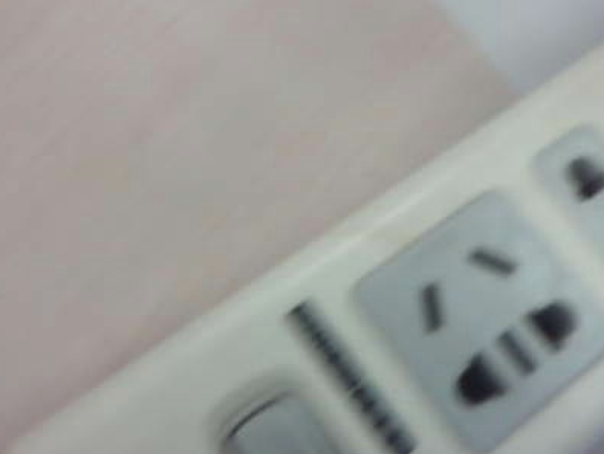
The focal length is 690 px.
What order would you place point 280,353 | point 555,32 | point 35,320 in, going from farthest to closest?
point 555,32 → point 35,320 → point 280,353

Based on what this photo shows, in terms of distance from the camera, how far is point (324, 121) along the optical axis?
6.18 inches

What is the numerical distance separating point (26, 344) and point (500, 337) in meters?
0.091

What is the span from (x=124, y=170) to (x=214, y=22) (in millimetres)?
40

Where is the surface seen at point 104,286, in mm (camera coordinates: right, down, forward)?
(-39, 12, 146)

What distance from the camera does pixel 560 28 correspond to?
16.6cm

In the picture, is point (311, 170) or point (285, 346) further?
point (311, 170)

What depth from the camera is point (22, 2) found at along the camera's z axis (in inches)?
6.37

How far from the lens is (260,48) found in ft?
0.529

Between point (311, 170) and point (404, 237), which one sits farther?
point (311, 170)

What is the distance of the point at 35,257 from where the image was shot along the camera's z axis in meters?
0.148

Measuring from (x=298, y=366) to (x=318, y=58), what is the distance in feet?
0.264

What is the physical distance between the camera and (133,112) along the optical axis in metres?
0.156

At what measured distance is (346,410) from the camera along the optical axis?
0.348 feet

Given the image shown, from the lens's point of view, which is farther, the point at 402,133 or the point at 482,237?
the point at 402,133

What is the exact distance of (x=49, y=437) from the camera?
0.107 meters

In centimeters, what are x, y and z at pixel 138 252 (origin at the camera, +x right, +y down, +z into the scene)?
(-3.3, 0.5, 14.8)

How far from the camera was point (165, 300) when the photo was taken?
0.146 m

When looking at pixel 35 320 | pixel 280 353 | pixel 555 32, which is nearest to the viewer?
pixel 280 353

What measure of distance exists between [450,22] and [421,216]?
7.1 centimetres

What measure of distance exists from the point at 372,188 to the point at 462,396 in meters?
0.058

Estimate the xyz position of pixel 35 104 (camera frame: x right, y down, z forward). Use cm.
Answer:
(-5.6, -2.6, 15.6)
